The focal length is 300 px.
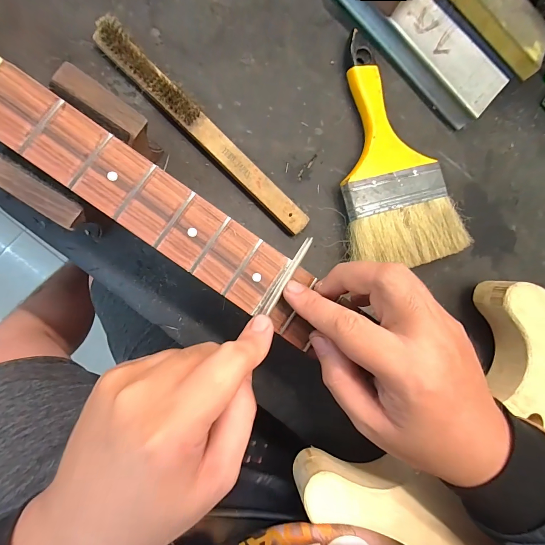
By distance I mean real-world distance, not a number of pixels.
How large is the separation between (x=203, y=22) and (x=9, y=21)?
0.16 meters

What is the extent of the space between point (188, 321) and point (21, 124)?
6.98 inches

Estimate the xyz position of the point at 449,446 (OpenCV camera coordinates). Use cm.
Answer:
(10.1, 10.0, 17.2)

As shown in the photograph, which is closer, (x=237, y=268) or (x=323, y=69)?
(x=237, y=268)

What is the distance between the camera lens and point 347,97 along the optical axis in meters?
0.29

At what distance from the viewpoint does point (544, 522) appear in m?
0.18

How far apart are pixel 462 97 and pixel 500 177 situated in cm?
9.6

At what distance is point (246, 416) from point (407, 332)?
106 millimetres

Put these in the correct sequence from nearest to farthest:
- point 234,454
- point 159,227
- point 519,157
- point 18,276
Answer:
point 234,454, point 159,227, point 519,157, point 18,276

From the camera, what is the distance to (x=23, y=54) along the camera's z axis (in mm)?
249

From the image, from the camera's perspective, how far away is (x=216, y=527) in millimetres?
254

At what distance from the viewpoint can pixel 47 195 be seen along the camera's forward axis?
0.654ft

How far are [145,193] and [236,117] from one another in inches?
5.12

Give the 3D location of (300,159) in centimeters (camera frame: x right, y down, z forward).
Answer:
(2.6, -10.7, 28.5)

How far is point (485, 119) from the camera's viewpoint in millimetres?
313

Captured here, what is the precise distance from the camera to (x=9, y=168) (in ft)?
0.64

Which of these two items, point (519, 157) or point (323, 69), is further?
point (519, 157)

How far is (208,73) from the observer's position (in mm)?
273

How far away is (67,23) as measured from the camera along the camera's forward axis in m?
0.25

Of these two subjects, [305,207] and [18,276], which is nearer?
[305,207]

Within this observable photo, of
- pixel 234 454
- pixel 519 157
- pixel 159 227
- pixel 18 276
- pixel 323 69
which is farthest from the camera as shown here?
pixel 18 276

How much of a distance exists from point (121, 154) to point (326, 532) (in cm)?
30.9

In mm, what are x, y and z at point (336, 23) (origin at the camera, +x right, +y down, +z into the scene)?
(62, -241, 290)
